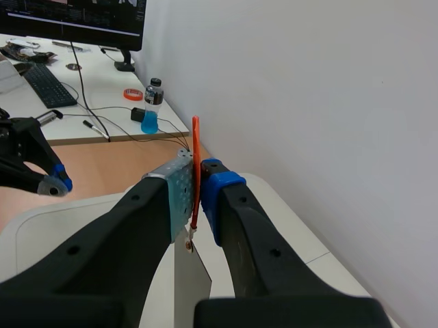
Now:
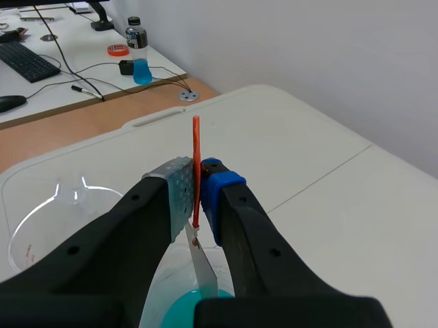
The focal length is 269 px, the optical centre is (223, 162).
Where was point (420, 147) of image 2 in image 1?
[369, 260]
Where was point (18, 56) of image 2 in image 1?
[41, 79]
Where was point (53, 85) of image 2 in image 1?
[66, 116]
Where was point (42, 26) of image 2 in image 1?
[70, 53]
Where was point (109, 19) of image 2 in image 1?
[131, 61]
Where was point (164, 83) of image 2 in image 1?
[167, 138]
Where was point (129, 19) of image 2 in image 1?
[152, 80]
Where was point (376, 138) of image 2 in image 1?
[336, 241]
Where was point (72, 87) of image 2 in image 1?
[84, 121]
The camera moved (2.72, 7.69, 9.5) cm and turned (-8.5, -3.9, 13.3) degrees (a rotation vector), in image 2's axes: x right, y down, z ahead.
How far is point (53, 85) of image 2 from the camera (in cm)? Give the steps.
Match in image 1: (66, 116)
Lens distortion: small
With the camera's turn undone = (66, 116) rotated by (8.5, 3.9, -13.3) degrees = (75, 112)
Disparity in y = 112 − 85 = 27 px
Pixels from centre = 112 − 162 = -50 px
Depth = (focal length × move down − pixels from centre × move ahead) ÷ disparity = (269 × 7.69 − (-50) × 9.5) ÷ 27 = (2068.61 − (-475)) ÷ 27 = 2543.61 ÷ 27 = 94.2 cm
